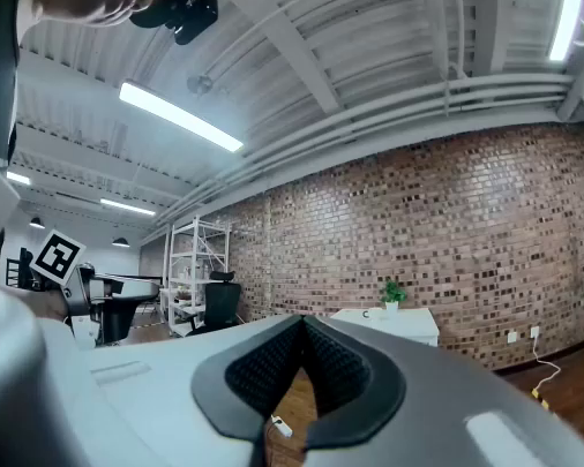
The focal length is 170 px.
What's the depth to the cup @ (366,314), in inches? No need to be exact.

46 in

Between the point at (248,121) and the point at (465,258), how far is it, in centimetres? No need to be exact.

275 cm

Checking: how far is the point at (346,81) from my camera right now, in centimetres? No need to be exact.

138 cm

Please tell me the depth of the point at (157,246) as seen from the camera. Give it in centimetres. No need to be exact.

477 cm

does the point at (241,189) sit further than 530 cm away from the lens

no

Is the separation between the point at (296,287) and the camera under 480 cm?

yes

